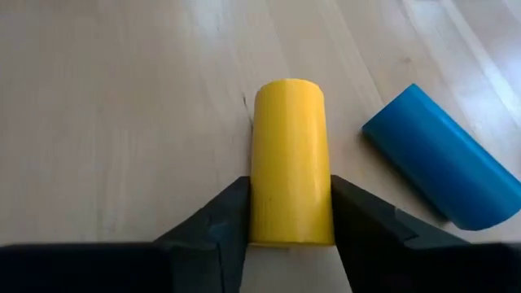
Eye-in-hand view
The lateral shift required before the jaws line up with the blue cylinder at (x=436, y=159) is six centimetres to the right.
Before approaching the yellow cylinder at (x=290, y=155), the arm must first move zero centimetres to the right and two centimetres up.
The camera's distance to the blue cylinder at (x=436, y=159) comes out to ten centimetres.
